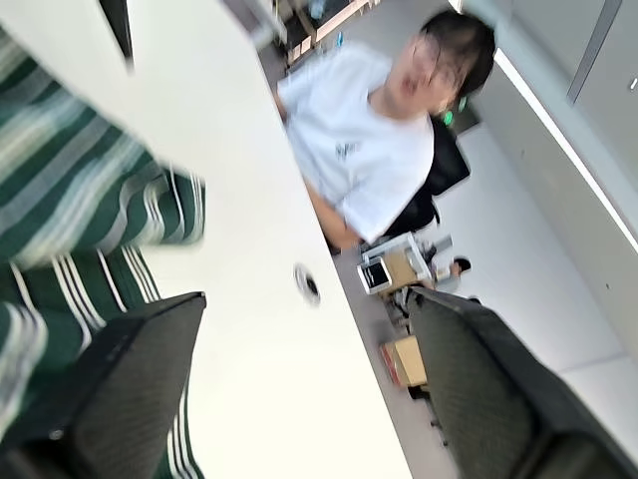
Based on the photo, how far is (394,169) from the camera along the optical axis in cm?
82.4

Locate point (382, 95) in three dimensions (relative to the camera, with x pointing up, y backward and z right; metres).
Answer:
(0.451, -0.818, 0.181)

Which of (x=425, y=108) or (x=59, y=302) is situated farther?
(x=425, y=108)

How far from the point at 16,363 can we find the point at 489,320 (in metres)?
0.169

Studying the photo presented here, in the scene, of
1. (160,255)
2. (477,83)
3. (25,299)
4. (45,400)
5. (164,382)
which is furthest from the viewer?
(477,83)

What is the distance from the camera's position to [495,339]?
0.203 ft

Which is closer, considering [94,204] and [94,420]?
[94,420]

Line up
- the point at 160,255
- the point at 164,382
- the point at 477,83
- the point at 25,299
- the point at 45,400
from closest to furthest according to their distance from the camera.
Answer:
1. the point at 45,400
2. the point at 164,382
3. the point at 25,299
4. the point at 160,255
5. the point at 477,83

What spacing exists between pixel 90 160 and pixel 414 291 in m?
0.200

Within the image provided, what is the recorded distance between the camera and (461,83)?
2.458ft

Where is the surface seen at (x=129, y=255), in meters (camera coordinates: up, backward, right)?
(0.004, -0.188, -0.115)

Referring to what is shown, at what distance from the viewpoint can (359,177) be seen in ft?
2.737

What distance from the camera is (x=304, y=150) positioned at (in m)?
0.860

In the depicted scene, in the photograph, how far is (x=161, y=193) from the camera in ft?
0.739

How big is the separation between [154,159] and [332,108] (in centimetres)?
72.2

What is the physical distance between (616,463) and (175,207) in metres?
0.253

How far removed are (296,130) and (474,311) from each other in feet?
2.919

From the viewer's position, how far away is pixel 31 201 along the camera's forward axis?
145 mm

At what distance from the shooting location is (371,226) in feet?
2.770

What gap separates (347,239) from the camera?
2.864 feet

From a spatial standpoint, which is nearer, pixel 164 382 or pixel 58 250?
pixel 164 382

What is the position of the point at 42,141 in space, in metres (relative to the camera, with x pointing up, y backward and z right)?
(0.065, -0.162, -0.147)

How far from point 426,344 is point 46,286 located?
0.167 meters
